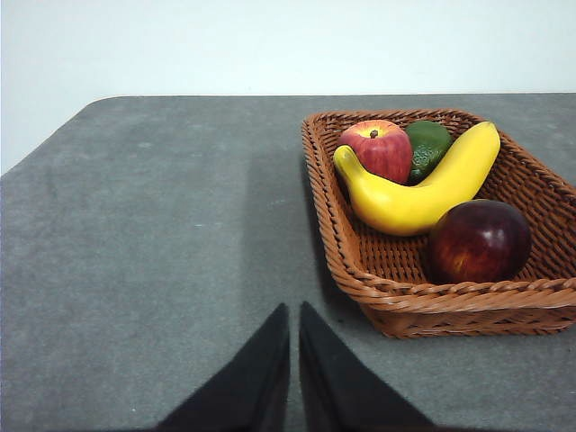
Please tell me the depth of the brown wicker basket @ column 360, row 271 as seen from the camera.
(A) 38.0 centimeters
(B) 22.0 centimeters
B
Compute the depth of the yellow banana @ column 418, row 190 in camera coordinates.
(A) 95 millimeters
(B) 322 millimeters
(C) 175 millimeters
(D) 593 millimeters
B
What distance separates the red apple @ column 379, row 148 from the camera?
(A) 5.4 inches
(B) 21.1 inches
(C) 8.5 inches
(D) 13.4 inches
D
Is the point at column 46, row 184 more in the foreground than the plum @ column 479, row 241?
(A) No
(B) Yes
A
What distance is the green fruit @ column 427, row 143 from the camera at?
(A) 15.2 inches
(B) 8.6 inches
A
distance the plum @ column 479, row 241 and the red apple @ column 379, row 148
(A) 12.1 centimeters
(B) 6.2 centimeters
A
